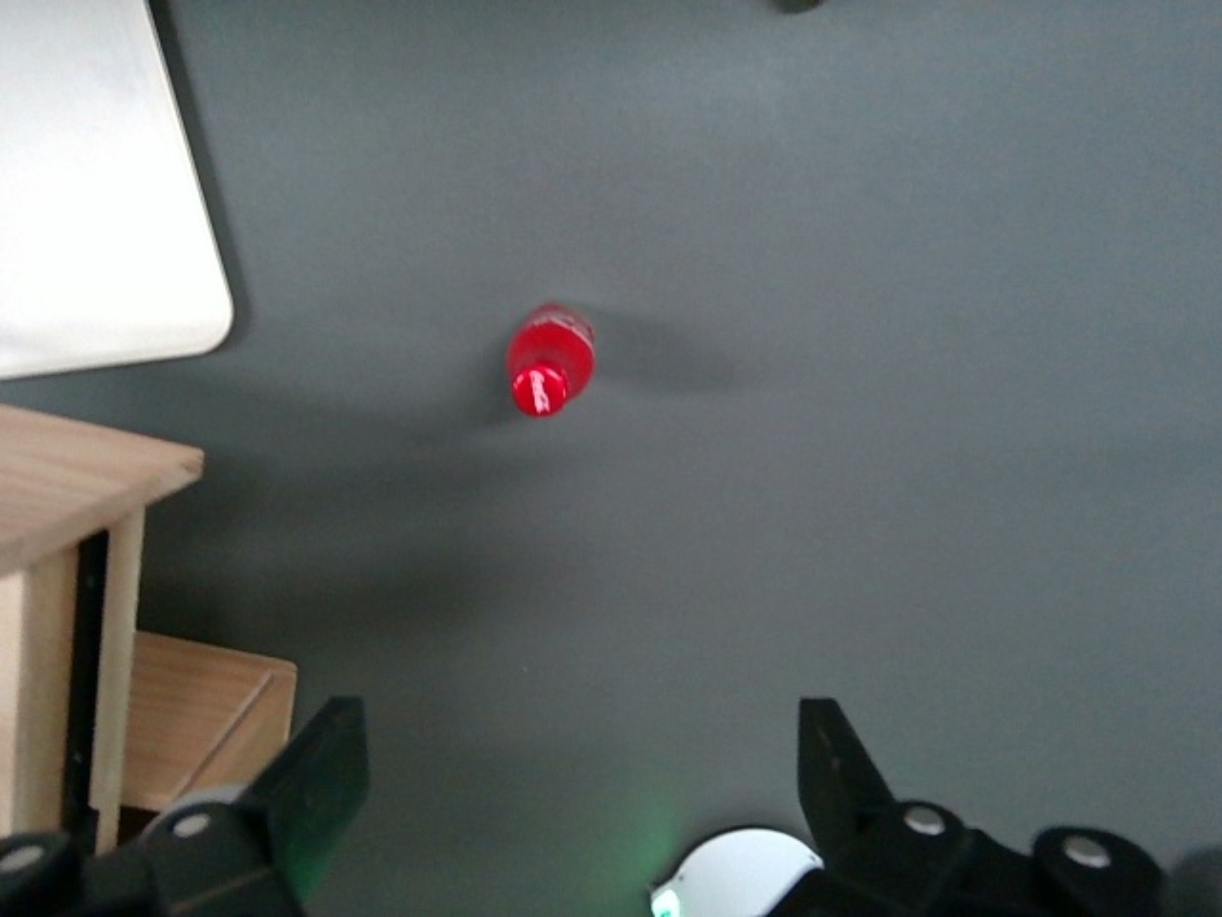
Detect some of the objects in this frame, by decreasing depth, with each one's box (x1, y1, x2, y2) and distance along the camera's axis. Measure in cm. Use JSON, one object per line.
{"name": "wooden shelf", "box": [122, 632, 296, 812], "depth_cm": 52.8}
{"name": "silver laptop", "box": [0, 0, 233, 378], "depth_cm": 51.7}
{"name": "red bottle", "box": [506, 304, 596, 416], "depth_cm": 38.2}
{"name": "wooden shelf", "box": [0, 405, 204, 575], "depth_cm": 33.1}

